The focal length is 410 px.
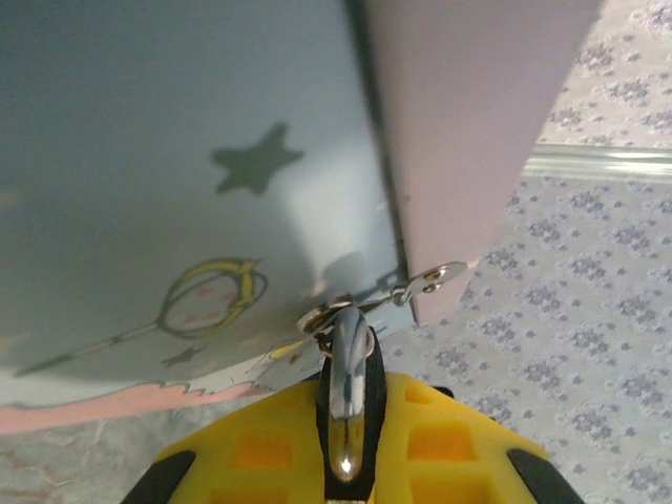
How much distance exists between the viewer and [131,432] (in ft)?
0.598

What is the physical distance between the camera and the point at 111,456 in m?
0.172

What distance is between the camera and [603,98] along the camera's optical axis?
585 mm

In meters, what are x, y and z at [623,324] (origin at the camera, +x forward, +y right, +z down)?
(0.602, 0.417, 0.107)

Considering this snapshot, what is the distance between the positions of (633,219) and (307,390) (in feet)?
2.450

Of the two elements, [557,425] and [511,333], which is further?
[511,333]

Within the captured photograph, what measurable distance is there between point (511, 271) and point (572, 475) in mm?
294

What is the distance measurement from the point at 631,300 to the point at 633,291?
16 mm

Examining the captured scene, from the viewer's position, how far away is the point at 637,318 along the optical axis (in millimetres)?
601

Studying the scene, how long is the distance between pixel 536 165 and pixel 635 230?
0.185m

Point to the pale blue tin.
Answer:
[189, 179]

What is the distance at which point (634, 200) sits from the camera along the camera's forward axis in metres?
0.665

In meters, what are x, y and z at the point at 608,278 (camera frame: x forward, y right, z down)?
(0.630, 0.412, 0.040)

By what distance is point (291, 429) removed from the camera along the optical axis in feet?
0.229

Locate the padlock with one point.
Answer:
(351, 370)

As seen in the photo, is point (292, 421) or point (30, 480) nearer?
point (292, 421)

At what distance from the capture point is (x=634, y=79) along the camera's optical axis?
0.546 metres

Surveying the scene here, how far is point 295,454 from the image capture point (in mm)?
63

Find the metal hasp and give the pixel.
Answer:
[428, 279]

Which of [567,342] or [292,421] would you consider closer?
[292,421]
